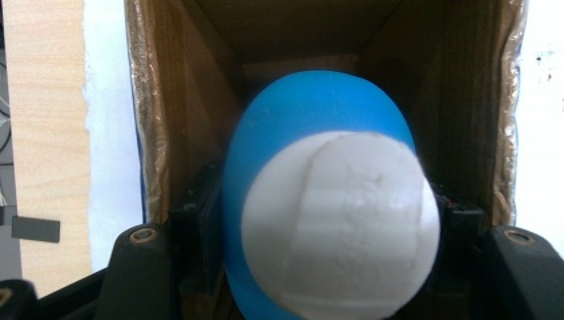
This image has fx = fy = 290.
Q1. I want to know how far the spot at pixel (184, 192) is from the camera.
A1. The spot at pixel (184, 192) sits about 76mm away.

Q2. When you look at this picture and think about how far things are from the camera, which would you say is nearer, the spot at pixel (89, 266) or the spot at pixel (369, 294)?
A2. That would be the spot at pixel (369, 294).

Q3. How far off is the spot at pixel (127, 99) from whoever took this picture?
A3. The depth is 247mm.

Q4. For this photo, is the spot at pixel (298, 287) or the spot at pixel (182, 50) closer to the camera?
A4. The spot at pixel (298, 287) sits closer.

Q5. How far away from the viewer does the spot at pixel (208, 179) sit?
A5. It's 84mm away.

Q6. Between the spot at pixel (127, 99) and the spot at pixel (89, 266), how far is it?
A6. Estimated: 162mm.

